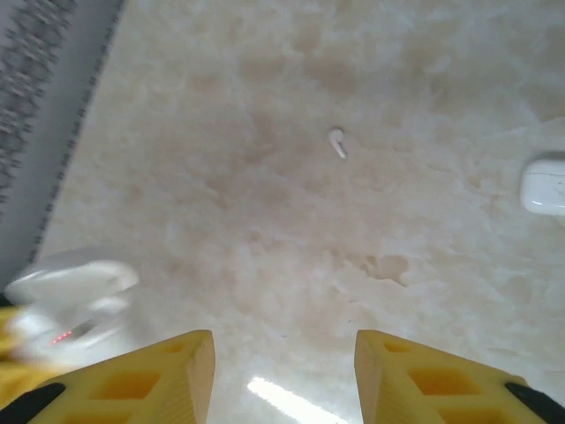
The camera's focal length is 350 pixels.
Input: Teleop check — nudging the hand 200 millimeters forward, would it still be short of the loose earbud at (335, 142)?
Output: yes
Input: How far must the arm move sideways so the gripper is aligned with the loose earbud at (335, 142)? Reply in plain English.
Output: Close to 57 millimeters to the right.
